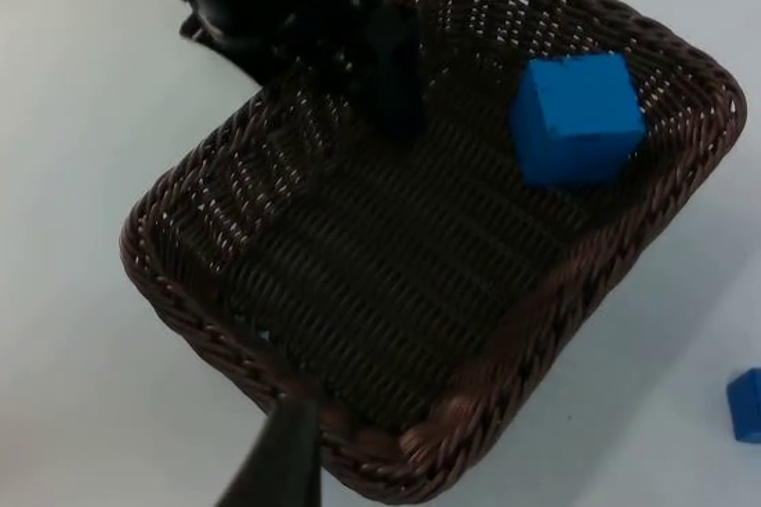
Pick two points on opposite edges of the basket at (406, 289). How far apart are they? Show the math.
True span: about 18.3 cm
Edges: (301, 73), (583, 320)
Span in pixels = sqrt((583 - 301)^2 + (320 - 73)^2) = 375 px
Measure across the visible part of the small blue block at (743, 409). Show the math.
True span: about 3.2 cm
Edges: (743, 375), (743, 441)
Span in pixels = 441 - 375 = 66 px
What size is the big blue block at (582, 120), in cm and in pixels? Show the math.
True span: about 7.0 cm
Edges: (511, 126), (642, 115)
Span in pixels = sqrt((642 - 511)^2 + (126 - 115)^2) = 131 px
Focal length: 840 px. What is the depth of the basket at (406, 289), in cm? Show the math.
Depth = focal length * true span / span in pixels = 840 * 18.3 / 375 = 41.0 cm
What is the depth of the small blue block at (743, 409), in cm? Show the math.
Depth = focal length * true span / span in pixels = 840 * 3.2 / 66 = 40.7 cm
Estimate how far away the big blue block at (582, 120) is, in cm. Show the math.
Depth = focal length * true span / span in pixels = 840 * 7.0 / 131 = 44.9 cm
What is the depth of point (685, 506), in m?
0.40
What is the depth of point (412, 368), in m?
0.42
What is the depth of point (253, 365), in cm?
36.0
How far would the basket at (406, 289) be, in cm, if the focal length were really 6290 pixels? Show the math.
Depth = focal length * true span / span in pixels = 6290 * 18.3 / 375 = 307.0 cm
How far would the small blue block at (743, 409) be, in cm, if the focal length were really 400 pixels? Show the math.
Depth = focal length * true span / span in pixels = 400 * 3.2 / 66 = 19.4 cm
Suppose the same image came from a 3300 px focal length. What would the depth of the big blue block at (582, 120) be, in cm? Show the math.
Depth = focal length * true span / span in pixels = 3300 * 7.0 / 131 = 176.3 cm
